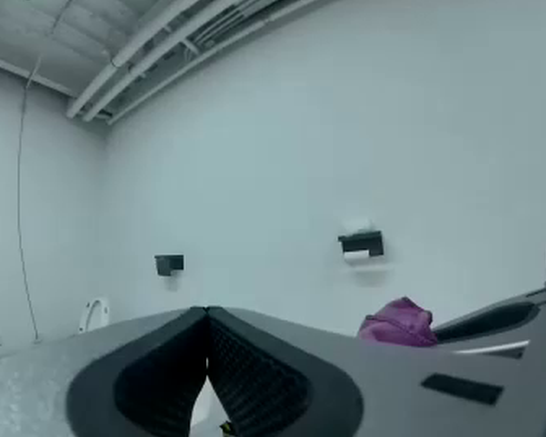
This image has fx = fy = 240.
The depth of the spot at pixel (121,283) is 1.77 m.
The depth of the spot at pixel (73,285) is 1.70 m.
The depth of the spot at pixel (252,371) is 0.07 m.
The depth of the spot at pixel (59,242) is 1.62 m.
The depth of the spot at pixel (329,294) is 1.15 m.
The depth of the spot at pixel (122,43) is 1.52 m.
